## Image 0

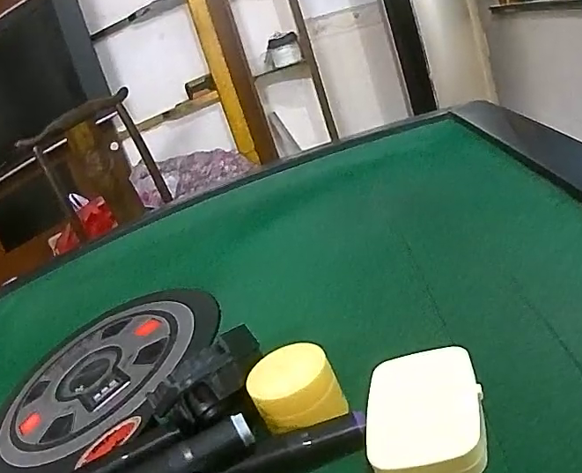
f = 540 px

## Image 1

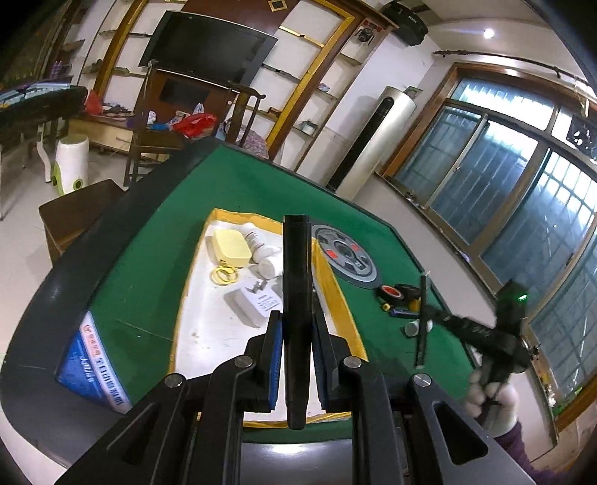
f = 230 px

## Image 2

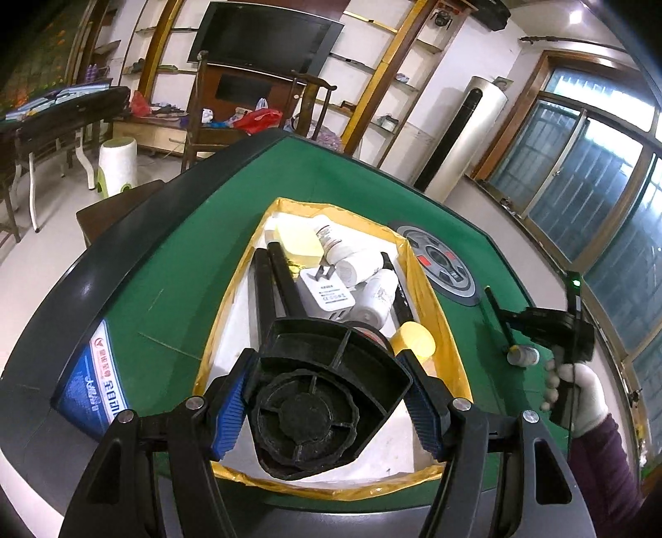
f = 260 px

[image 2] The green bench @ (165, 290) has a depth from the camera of 18.0 centimetres.
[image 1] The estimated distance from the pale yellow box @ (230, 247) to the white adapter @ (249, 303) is 8.8 centimetres.
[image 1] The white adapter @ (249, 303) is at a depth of 24.1 centimetres.
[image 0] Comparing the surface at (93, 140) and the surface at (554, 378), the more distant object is the surface at (93, 140).
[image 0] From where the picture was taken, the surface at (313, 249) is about 43.1 centimetres away.
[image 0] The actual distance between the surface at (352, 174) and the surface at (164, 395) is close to 40.1 centimetres.
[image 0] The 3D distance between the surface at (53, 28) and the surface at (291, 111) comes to 110.2 centimetres.
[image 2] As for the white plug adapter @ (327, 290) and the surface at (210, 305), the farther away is the white plug adapter @ (327, 290).
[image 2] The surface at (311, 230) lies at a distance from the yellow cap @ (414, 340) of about 16.3 centimetres.
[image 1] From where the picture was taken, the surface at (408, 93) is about 164.3 centimetres away.
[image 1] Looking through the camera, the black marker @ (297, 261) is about 11.3 centimetres away.
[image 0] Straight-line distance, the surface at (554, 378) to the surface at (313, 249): 25.0 centimetres.
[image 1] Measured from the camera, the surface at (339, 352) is 8.7 centimetres away.
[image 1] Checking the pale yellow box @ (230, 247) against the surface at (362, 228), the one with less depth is the pale yellow box @ (230, 247).
